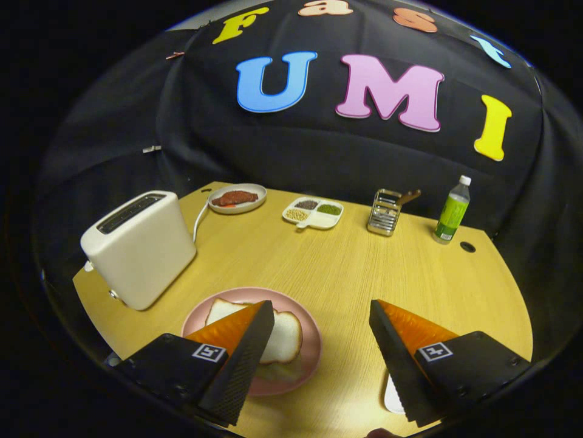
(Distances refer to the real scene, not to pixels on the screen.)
(1) Find the distance between pixel (425, 102) and pixel (381, 368).
Solution: The distance from pixel (425, 102) to pixel (381, 368) is 77.2 cm.
(2) Could you estimate how far pixel (410, 241) is from the camera?
Solution: In camera coordinates, pixel (410, 241) has a depth of 45.0 cm.
(3) Checking: how far is pixel (425, 102) from my camera right now?
Solution: Seen from the camera, pixel (425, 102) lies at a depth of 41.4 cm.
(4) what is distance between pixel (410, 241) and pixel (345, 266)
Solution: Going straight from pixel (410, 241) to pixel (345, 266) covers 21.4 cm.
(5) What's the camera depth reading for pixel (431, 210)?
Solution: In this image, the depth of pixel (431, 210) is roughly 60.1 cm.
